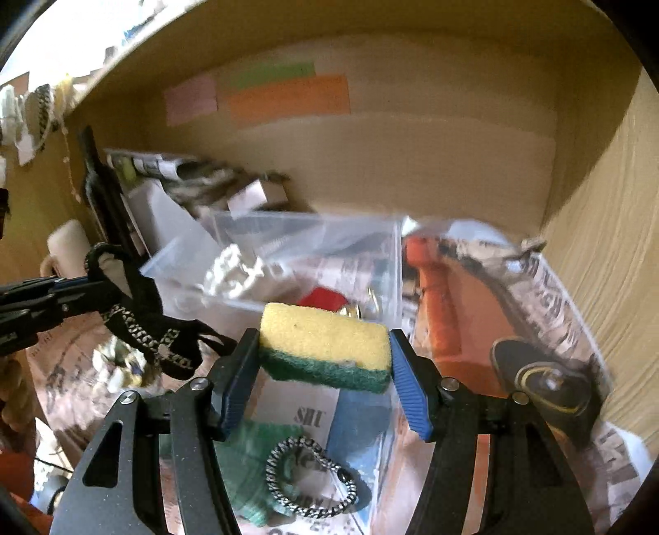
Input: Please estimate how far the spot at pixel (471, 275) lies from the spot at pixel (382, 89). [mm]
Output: 290 mm
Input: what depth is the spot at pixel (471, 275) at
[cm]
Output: 31.7 cm
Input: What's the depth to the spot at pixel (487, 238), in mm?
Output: 343 mm
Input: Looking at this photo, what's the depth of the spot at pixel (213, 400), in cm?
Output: 6.8 cm
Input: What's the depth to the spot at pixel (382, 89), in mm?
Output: 277 mm
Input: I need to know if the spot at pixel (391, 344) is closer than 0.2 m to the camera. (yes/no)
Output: Yes
